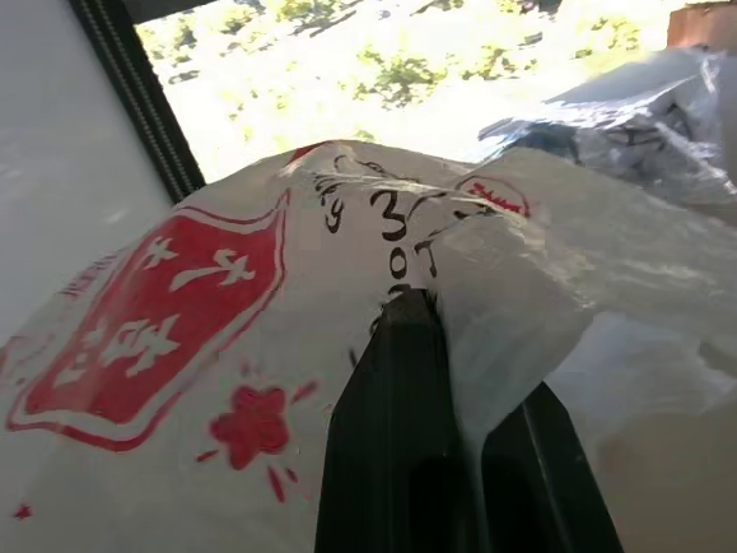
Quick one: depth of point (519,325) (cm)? 6.8 centimetres
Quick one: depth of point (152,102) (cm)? 74.2 centimetres
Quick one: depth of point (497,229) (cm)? 8.4 centimetres
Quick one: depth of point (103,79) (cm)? 69.8 centimetres
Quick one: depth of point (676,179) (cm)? 43.3 centimetres
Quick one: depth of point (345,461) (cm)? 6.3 centimetres
